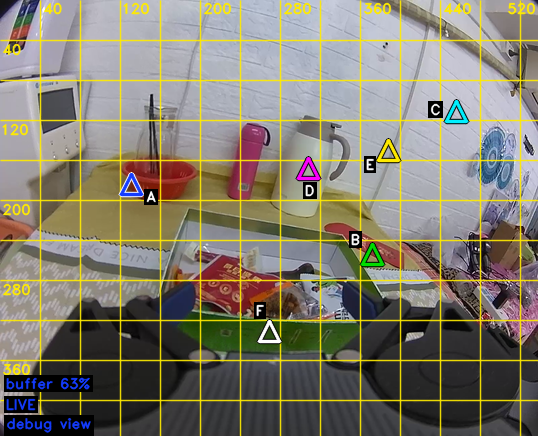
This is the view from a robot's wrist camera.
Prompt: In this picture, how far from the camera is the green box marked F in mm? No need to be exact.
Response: The camera is 239mm from the green box marked F.

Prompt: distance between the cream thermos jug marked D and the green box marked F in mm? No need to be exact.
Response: Looks like 453mm.

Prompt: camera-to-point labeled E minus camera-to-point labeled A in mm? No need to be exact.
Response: Looks like 271mm.

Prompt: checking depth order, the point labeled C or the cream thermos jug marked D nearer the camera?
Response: The cream thermos jug marked D is closest.

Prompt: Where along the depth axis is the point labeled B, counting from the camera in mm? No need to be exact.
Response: That's 567mm.

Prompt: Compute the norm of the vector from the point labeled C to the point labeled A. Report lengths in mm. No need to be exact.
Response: ~1123mm

